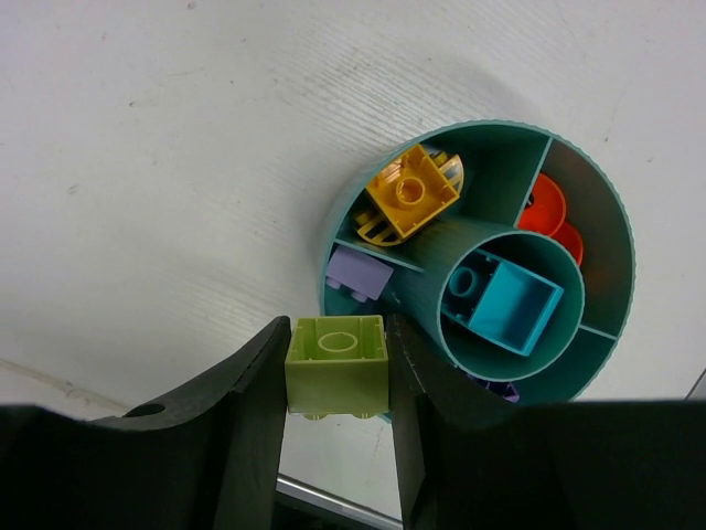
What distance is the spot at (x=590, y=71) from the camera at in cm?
around 27.4 cm
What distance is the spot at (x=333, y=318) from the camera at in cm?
around 15.3 cm
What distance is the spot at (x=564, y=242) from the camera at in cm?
around 23.7 cm
